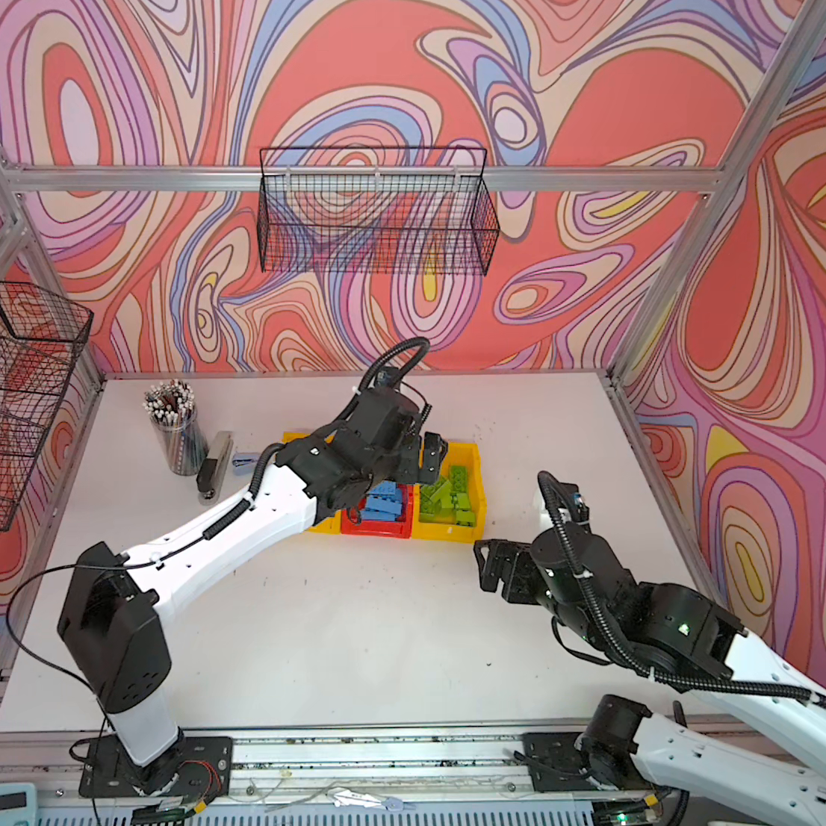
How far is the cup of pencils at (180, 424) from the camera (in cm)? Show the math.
Opposite edges: (159, 382), (201, 466)
Actual size ≈ 17.6 cm
Size in pixels = √((201 - 159)² + (466 - 382)²) = 94 px
Focal length ≈ 550 px
Distance = focal length · actual size / size in pixels = 550 · 17.6 / 94 = 103.0 cm
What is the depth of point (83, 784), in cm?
72.5
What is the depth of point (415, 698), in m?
0.810
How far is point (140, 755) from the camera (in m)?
0.606
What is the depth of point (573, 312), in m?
1.175
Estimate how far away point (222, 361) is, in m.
1.255
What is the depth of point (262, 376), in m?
1.280
